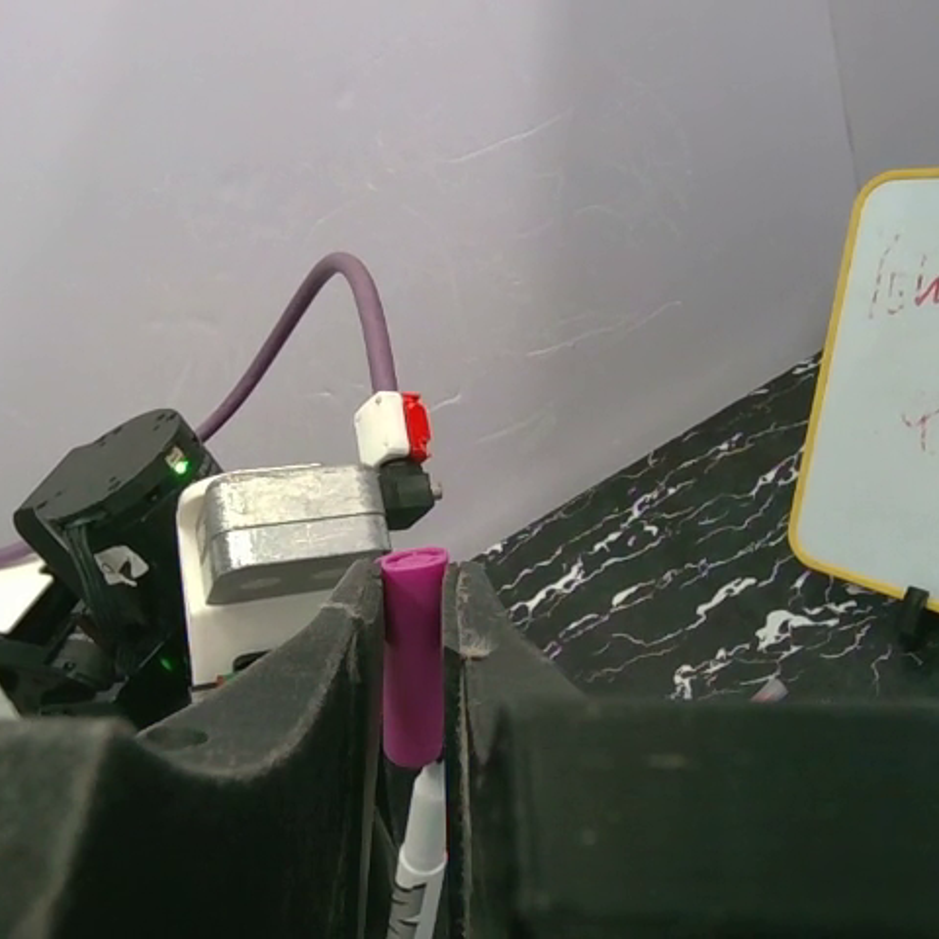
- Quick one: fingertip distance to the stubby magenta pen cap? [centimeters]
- 1.2 centimetres
